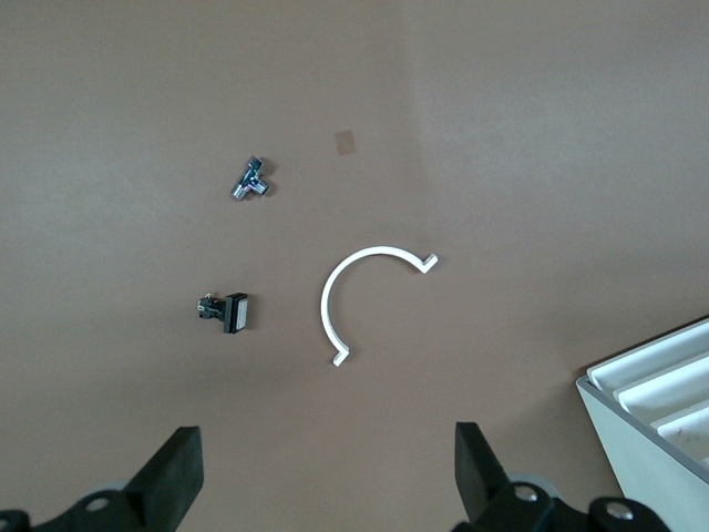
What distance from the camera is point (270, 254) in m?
0.584

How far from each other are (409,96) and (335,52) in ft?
0.364

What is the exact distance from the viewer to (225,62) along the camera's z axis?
1.814 ft

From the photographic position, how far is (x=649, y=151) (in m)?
0.562

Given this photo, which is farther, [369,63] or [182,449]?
[369,63]

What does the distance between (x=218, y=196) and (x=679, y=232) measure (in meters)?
0.623

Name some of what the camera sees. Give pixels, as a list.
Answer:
- cabinet (664, 411)

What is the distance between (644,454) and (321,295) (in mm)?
419

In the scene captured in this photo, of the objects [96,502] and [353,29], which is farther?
[353,29]

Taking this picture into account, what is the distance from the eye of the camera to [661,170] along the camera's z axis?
0.565m

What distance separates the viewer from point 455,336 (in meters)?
0.595

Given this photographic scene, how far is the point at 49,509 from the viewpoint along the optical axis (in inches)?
24.68

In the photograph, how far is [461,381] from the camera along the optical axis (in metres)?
0.603

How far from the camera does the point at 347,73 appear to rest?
21.80 inches

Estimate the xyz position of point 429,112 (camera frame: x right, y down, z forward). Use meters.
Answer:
(0.093, -0.207, 0.559)

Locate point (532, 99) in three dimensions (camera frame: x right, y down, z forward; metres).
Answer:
(0.227, -0.224, 0.556)

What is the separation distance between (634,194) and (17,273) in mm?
848

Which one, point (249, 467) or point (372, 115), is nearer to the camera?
point (372, 115)
